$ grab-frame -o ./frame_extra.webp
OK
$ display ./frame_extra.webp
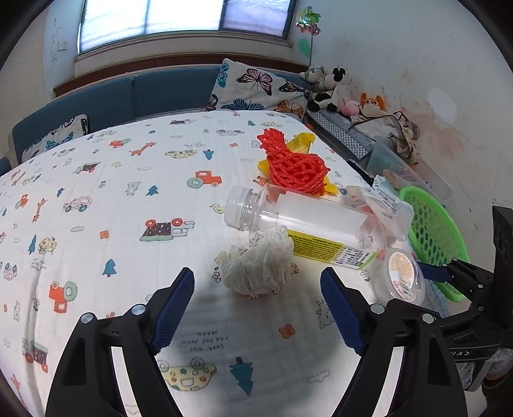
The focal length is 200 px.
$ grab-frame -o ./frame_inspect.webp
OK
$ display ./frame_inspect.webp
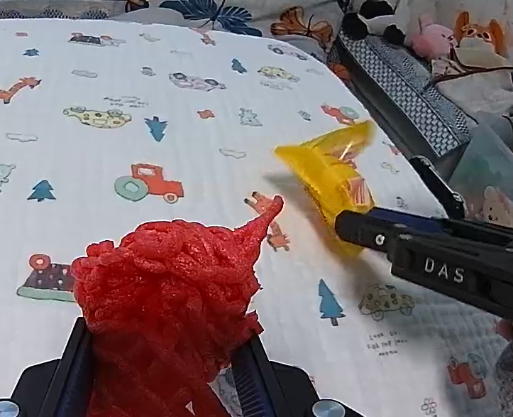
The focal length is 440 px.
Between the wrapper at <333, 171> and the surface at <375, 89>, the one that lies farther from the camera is the surface at <375, 89>.
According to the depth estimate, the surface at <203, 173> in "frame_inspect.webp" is 30.2 centimeters from the camera.
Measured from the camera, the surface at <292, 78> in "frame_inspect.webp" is 47.0 centimeters away.
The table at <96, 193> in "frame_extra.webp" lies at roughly 20.2 centimeters from the camera.
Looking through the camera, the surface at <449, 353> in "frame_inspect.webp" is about 26.7 centimeters away.
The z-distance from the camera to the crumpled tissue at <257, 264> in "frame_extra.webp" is 12.9 centimeters.
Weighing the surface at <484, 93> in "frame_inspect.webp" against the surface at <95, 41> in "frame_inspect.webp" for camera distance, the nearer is the surface at <95, 41> in "frame_inspect.webp".
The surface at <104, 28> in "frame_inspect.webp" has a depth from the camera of 41.9 centimeters.
